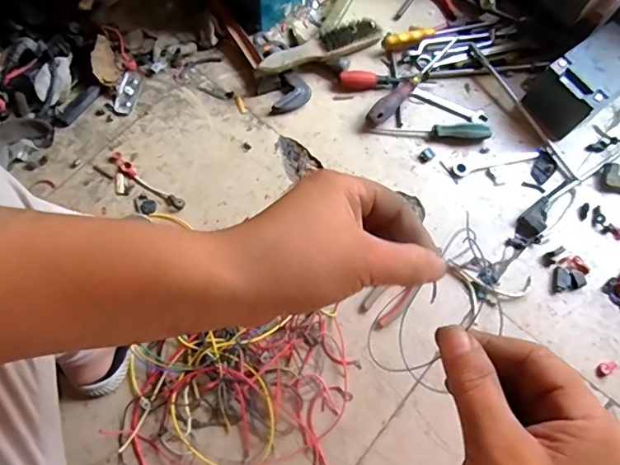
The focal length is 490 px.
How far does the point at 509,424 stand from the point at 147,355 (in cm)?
58.0

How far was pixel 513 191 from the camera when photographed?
78.8 cm

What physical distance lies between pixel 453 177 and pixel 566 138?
21.4cm

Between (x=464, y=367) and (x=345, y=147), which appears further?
(x=345, y=147)

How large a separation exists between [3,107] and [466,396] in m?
0.814

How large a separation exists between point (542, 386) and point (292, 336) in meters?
0.496

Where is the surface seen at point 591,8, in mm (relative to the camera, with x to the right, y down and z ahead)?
(440, -350, 767)

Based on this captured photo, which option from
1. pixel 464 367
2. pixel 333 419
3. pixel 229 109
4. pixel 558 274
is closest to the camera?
pixel 464 367

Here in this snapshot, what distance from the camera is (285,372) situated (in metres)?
0.676

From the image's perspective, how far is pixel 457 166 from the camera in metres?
0.792

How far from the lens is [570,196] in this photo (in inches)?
31.29

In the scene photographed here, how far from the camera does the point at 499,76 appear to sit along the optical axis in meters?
0.855

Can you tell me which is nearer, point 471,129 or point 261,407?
point 261,407

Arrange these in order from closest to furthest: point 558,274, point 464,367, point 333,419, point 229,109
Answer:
1. point 464,367
2. point 333,419
3. point 558,274
4. point 229,109

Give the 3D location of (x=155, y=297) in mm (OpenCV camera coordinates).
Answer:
(-68, 29, 217)

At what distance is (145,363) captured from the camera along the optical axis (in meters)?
0.677

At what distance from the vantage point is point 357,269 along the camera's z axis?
0.767 feet

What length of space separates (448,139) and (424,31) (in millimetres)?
199

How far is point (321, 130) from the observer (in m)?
0.810

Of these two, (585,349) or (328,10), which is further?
(328,10)

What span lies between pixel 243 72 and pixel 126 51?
200 millimetres

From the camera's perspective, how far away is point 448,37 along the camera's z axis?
2.789ft

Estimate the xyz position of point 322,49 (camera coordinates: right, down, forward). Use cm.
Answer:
(2.1, -30.0, 80.6)
